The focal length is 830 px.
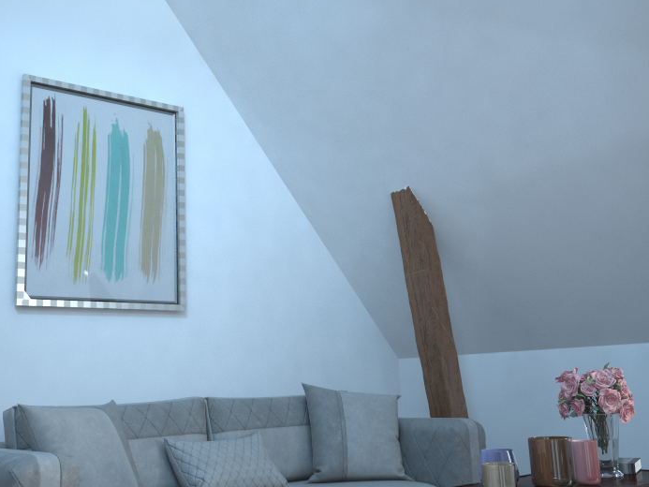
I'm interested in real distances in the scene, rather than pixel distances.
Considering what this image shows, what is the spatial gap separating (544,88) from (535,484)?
6.60ft

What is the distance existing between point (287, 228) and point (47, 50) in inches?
71.4

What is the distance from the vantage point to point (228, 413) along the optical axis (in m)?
3.98

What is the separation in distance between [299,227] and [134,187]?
1.22 m

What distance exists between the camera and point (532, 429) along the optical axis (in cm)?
493

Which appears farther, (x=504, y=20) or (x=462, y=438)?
(x=462, y=438)

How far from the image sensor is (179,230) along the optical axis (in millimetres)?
4647

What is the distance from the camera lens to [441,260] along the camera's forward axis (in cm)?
492

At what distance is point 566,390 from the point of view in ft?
8.91

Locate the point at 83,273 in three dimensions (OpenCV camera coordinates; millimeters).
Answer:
(-1235, 152, 4218)

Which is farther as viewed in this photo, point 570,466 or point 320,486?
point 320,486

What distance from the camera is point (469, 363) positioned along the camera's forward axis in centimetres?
529

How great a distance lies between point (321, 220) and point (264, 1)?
148 centimetres

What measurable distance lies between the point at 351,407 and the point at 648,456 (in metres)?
1.57

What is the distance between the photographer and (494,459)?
2476 millimetres

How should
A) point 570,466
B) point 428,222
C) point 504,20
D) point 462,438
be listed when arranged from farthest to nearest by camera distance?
point 428,222, point 462,438, point 504,20, point 570,466

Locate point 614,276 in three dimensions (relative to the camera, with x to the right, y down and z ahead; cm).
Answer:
(147, 17, 430)

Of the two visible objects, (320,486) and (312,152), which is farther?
(312,152)

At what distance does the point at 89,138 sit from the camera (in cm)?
435

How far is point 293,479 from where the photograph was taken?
4.11 metres

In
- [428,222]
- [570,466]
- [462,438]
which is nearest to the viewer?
[570,466]

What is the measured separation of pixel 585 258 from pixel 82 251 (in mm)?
2582

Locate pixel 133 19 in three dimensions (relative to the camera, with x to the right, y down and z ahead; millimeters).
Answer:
(-1102, -1294, 4689)
